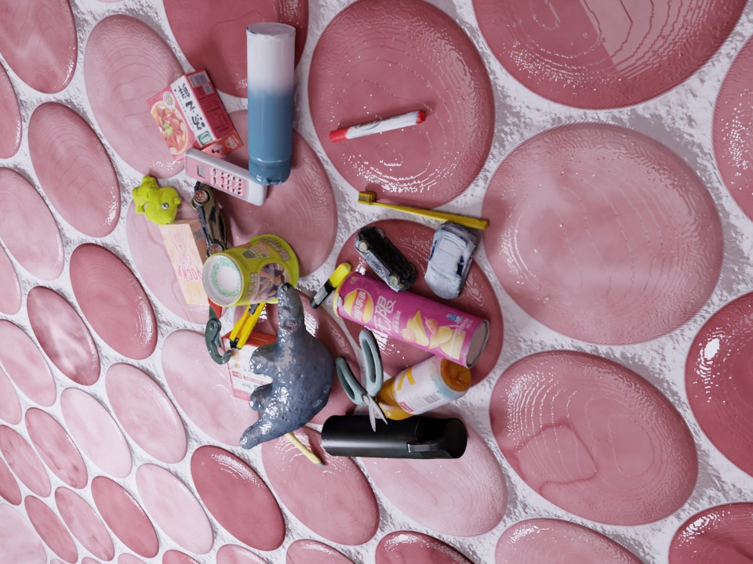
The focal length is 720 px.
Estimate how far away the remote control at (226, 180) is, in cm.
109.5
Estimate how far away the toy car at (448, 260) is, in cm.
93.0
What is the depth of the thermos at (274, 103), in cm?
98.4
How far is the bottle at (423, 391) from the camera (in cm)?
104.8
